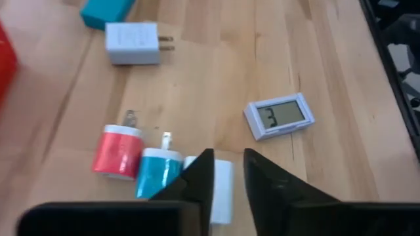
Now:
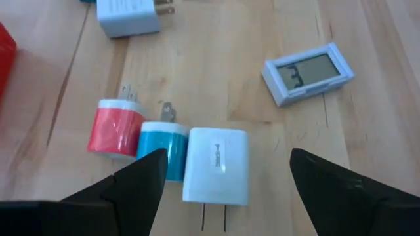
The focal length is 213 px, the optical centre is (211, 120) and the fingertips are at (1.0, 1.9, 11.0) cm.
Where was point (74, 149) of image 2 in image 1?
[71, 167]
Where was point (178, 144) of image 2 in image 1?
[176, 170]
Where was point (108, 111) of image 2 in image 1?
[113, 136]
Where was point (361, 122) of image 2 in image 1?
[319, 158]
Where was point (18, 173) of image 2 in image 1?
[11, 187]
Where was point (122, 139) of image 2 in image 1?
[124, 161]
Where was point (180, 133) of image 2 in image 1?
[177, 160]
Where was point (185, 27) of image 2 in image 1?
[182, 62]
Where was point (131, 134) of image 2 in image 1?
[133, 157]
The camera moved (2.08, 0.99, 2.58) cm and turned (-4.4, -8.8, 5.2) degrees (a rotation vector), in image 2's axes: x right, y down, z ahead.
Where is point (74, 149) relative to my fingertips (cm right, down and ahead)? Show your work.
In image 1: (71, 167)
Lens distortion: small
Corrected for the turn = (71, 167) rotated by (4.4, 8.8, -5.2) degrees = (119, 157)
Disparity in x = 119 − 74 = 45 px
Pixels from centre = 119 − 211 = -92 px
Depth = (focal length × move right − pixels from centre × move ahead) / disparity = (213 × 2.08 − (-92) × 2.58) / 45 = (443.04 − (-237.36)) / 45 = 680.4 / 45 = 15.1 cm
Right of the camera = (x − centre x) × depth / focal length = (74 − 211) × 15.1 / 213 = -9.7 cm
Down from the camera = (y − centre y) × depth / focal length = (149 − 120) × 15.1 / 213 = 2.1 cm
Offset = (right, down, depth) − fingertips = (-9.7, 2.1, 15.1) − (1.0, 1.9, 11.0) = (-10.7, 0.2, 4.1) cm
Between the fingers? no
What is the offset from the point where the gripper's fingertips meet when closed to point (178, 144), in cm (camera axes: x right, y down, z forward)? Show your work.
In image 1: (176, 170)
Lens distortion: small
Corrected for the turn = (176, 170) rotated by (4.4, 8.8, -5.2) degrees = (213, 154)
Disparity in x = 213 − 178 = 35 px
Pixels from centre = 213 − 211 = 2 px
Depth = (focal length × move right − pixels from centre × move ahead) / disparity = (213 × 2.08 − 2 × 2.58) / 35 = (443.04 − 5.16) / 35 = 437.88 / 35 = 12.5 cm
Right of the camera = (x − centre x) × depth / focal length = (178 − 211) × 12.5 / 213 = -1.9 cm
Down from the camera = (y − centre y) × depth / focal length = (144 − 120) × 12.5 / 213 = 1.4 cm
Offset = (right, down, depth) − fingertips = (-1.9, 1.4, 12.5) − (1.0, 1.9, 11.0) = (-2.9, -0.5, 1.5) cm
Between the fingers? no
